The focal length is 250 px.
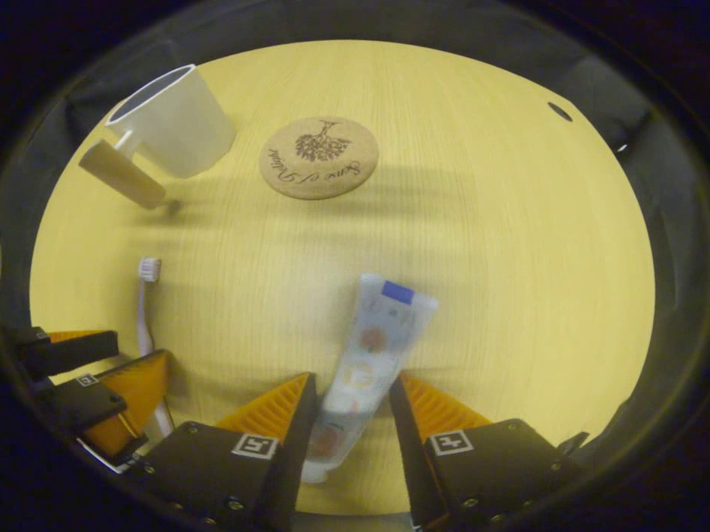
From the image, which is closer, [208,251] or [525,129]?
[208,251]

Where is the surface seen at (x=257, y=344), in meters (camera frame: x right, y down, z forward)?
(-0.062, 0.057, 0.139)

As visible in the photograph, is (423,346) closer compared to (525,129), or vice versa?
(423,346)

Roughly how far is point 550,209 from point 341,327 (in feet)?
0.710

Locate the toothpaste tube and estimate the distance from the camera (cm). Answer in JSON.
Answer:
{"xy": [373, 344], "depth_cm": 11.0}

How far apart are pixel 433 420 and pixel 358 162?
18.2 cm

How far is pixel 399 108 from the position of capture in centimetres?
18.6

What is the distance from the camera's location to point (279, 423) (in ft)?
0.261

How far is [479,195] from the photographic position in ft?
0.541

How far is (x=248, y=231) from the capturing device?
0.154 meters

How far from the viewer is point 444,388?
0.441ft

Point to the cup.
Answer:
(175, 120)

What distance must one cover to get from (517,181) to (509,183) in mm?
12

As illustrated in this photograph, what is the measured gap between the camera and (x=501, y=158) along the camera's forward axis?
0.176 m

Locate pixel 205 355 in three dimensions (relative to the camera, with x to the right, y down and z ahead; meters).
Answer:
(-0.104, 0.070, 0.136)

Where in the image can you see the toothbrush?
[145, 338]

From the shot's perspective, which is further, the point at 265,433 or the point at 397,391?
the point at 397,391

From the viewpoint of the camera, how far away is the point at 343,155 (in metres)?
0.164

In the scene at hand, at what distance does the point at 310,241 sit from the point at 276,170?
0.068 m

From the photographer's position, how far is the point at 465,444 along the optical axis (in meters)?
0.054
